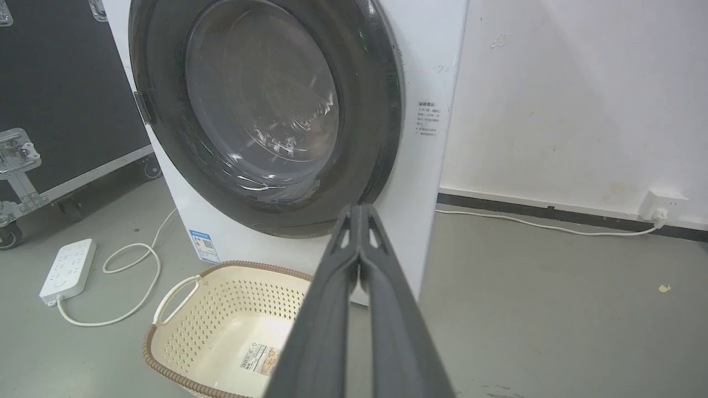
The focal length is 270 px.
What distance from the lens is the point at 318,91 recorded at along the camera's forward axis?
429mm

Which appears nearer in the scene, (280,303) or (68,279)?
(280,303)

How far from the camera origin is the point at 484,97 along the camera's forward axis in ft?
2.635

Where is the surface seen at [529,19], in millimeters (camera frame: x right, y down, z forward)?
(464, -464, 682)

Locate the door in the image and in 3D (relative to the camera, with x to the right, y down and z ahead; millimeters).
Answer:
(265,110), at (-160, -158, 494)

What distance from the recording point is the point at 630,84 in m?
0.680

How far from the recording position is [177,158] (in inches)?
20.75

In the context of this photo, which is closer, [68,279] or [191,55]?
[191,55]

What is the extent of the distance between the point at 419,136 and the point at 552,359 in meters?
0.552

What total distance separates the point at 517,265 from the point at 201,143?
33.62 inches

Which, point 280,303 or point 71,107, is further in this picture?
point 71,107

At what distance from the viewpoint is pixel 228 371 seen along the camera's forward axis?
1.730 ft

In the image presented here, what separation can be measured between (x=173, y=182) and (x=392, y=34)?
22.58 inches

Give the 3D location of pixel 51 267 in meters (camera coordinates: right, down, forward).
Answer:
(-0.929, 0.219, 0.781)

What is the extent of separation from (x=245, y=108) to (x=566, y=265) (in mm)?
921

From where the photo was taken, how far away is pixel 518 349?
56.0 centimetres

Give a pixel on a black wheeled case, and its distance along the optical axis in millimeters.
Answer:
(55, 110), 835 millimeters

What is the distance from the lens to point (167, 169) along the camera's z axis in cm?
60.3

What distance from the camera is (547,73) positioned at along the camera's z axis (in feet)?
2.379
